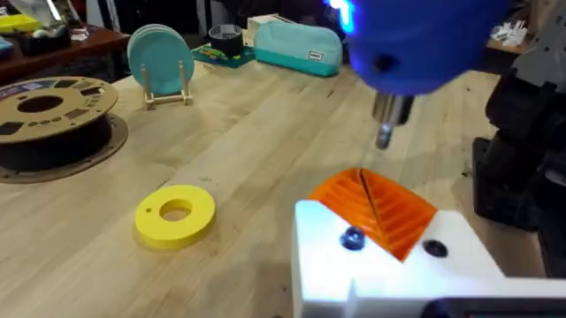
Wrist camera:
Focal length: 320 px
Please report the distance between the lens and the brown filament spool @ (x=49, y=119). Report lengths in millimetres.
Its depth is about 420 millimetres.
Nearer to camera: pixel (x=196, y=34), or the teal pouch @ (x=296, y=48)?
The teal pouch @ (x=296, y=48) is nearer.
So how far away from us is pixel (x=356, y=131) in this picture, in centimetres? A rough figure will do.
Around 56 centimetres.
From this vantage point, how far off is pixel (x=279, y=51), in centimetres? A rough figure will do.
Somewhere near 78 centimetres.
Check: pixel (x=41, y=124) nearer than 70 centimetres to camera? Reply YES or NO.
YES
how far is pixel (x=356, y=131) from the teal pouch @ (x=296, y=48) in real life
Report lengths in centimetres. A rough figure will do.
I get 31 centimetres.
